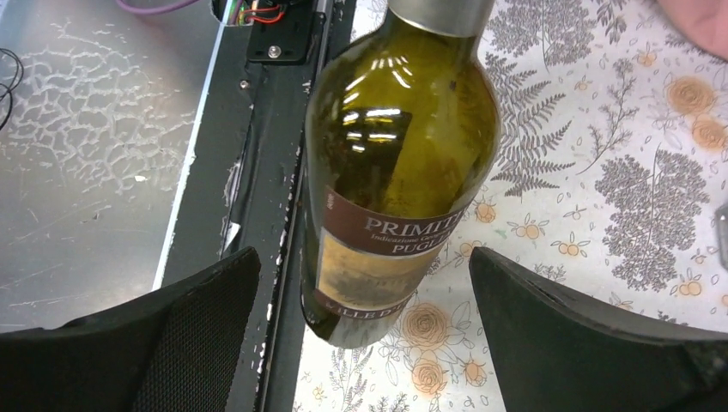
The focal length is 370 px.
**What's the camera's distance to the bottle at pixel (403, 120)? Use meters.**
0.111m

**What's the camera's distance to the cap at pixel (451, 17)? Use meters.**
0.097m

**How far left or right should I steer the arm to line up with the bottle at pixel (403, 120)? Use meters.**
0.011m right

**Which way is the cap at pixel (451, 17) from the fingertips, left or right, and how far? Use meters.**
0.023m right

